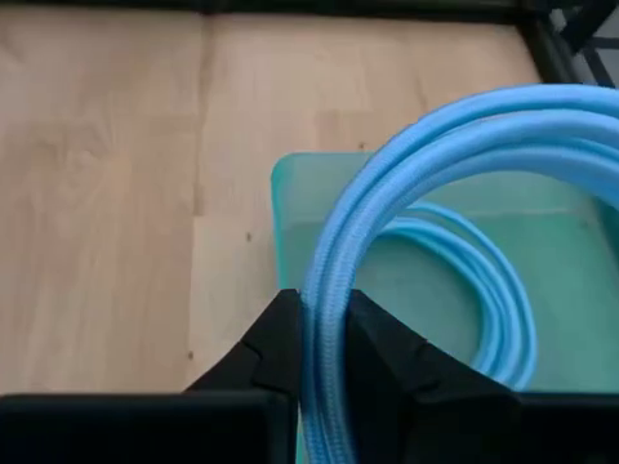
Where along the depth axis is the surface at <146, 324>, counting from the camera?
=> 9.5 in.
What is the true 3D distance from the surface at <476, 213> to the light blue coil at <467, 155>?
=> I'd say 8.6 in.
The light blue coil at <467, 155> is how far from the camera?
=> 4.3 in.
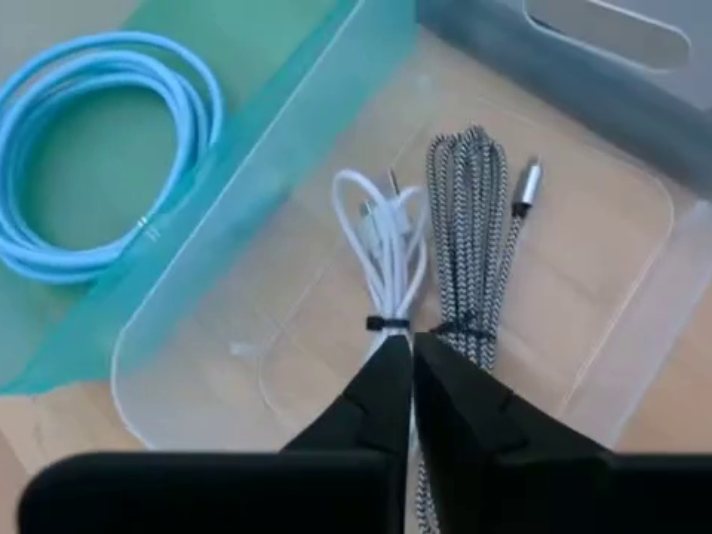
Where along the depth axis is the surface at <122, 76>, counting from the camera?
=> 10.3 in.
What is the true 3D distance from the surface at <516, 186> to the surface at <505, 40>?
=> I'd say 2.6 in.
The surface at <481, 485> is how far from the camera?
=> 2.4 in.
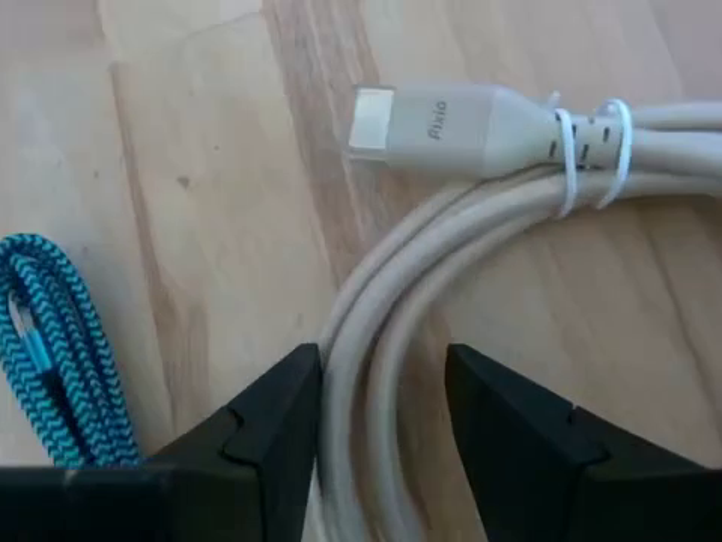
Where along the depth axis is the cream coil at <376, 407>, counting from the camera?
=> 3.9 in.
What is the true 3D distance from the cream coil at <376, 407> to the surface at <24, 216>?
=> I'd say 3.5 in.
The surface at <360, 274> is how far from the camera?
=> 3.9 in.
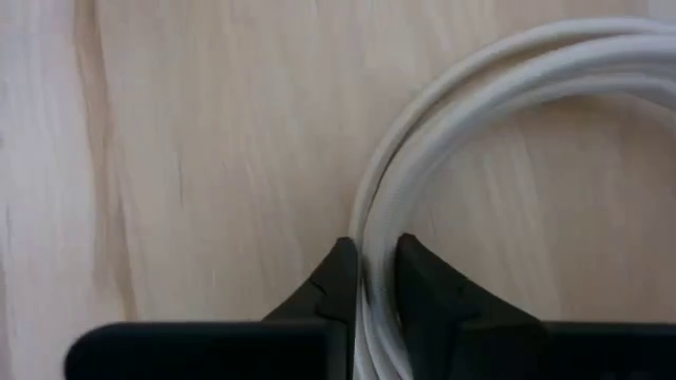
Where along the depth axis is the white coil at <507, 95>, counting from the camera?
=> 3.5 in.
What is the true 3D distance from the white coil at <507, 95> to the surface at <329, 56>?
=> I'd say 1.9 in.
The surface at <446, 146> is how far from the camera?
=> 3.6 in.
